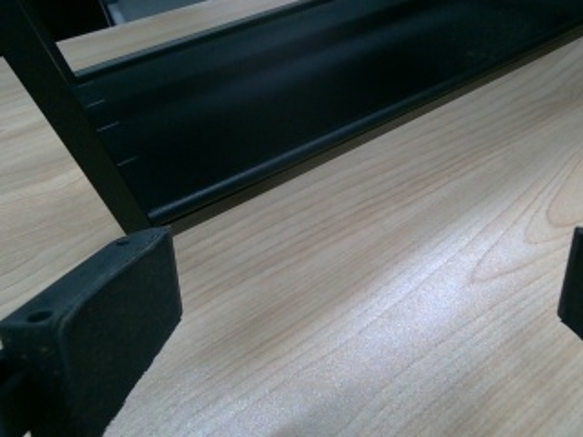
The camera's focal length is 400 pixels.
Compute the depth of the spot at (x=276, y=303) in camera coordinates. Depth: 0.184 m.
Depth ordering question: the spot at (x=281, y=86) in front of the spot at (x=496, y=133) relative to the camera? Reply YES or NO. NO.
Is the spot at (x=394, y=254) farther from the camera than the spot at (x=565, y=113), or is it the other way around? Looks like the spot at (x=565, y=113).
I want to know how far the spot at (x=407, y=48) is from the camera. That's 0.334 m.
